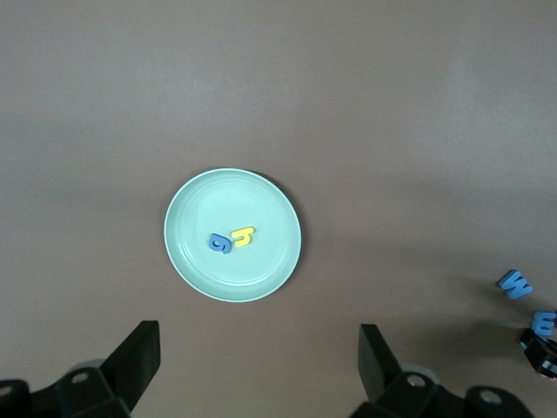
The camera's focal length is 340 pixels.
From the fingertips, the distance to the green plate at (200, 261) comes to 37.0 cm.
